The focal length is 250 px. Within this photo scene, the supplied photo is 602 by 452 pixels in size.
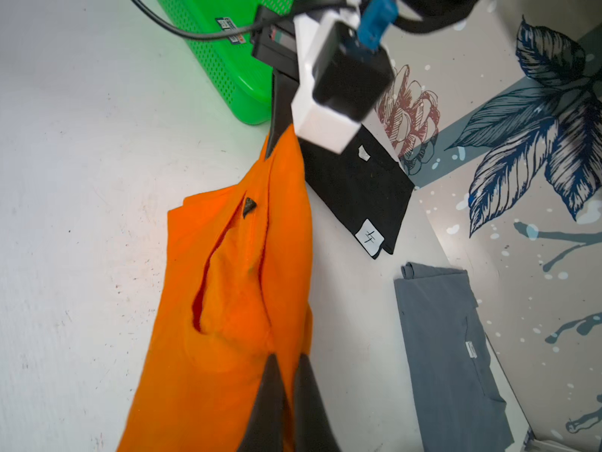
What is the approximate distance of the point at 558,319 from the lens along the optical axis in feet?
1.661

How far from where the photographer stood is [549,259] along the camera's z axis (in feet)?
1.625

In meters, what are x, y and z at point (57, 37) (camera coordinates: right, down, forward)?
(-0.297, -0.212, 0.286)

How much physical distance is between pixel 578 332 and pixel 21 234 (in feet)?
2.721

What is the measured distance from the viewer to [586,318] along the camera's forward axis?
1.573 feet

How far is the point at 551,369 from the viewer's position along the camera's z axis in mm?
531

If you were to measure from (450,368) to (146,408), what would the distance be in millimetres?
491

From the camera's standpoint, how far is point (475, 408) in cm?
49.0

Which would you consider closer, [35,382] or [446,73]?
[35,382]

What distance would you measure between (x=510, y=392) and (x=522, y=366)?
73 millimetres

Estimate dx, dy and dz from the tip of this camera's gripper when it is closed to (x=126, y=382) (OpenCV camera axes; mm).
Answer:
(-167, 93, 143)

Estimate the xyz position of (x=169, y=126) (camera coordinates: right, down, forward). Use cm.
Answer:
(-17.9, -12.5, 33.1)

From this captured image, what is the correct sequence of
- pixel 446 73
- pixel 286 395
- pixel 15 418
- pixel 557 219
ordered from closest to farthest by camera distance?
1. pixel 286 395
2. pixel 15 418
3. pixel 557 219
4. pixel 446 73

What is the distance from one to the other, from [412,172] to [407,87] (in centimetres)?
18.1

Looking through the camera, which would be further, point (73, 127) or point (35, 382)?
point (73, 127)

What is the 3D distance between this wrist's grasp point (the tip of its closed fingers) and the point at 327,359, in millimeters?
301

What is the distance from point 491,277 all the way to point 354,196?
1.152 feet

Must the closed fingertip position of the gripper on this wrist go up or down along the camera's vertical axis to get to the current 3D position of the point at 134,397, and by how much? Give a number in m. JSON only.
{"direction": "down", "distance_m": 0.094}

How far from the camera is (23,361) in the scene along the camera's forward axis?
205 mm

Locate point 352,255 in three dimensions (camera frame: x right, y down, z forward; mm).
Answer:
(88, 48, 449)

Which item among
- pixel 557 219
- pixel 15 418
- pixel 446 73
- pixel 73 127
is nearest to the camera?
pixel 15 418

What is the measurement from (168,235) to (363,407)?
352 mm

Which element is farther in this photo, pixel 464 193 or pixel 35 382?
pixel 464 193

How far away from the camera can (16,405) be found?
0.645 feet

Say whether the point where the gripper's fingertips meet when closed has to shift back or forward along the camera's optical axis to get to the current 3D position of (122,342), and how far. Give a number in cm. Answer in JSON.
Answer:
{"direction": "forward", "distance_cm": 15.0}

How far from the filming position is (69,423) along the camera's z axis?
210 millimetres

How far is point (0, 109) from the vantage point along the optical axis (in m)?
0.240
